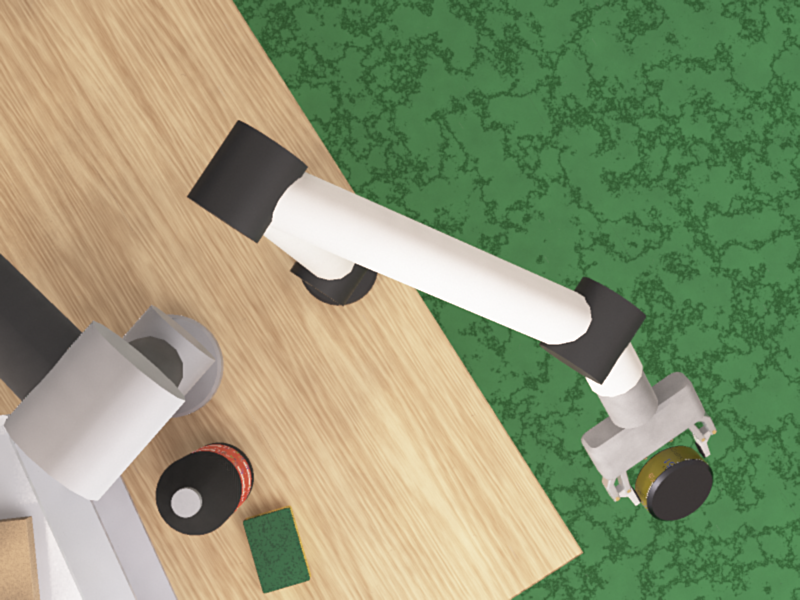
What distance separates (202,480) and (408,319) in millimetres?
396

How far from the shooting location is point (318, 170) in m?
1.839

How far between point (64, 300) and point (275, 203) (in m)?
0.645

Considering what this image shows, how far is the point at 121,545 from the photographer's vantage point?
5.931 feet

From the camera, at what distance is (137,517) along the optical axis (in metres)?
1.809

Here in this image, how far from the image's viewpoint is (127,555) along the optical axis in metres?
1.807

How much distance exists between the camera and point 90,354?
3.683ft

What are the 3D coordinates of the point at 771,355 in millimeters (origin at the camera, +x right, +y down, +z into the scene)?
(712, 106, 2770)

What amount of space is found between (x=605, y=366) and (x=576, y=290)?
0.083 metres

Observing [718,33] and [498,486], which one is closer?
[498,486]

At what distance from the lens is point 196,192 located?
1.265 metres

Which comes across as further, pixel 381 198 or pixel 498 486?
pixel 381 198

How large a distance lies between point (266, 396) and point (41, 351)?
0.681 meters

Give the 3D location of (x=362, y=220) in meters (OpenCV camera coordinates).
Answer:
(-0.034, -0.072, 1.310)

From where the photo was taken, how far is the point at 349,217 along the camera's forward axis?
1.304 metres

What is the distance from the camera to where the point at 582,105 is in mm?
2783

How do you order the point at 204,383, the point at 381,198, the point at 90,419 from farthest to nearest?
the point at 381,198 → the point at 204,383 → the point at 90,419

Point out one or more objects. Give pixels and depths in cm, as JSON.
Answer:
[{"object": "sponge", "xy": [277, 549], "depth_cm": 179.1}, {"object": "bottle", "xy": [204, 488], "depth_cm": 154.6}]
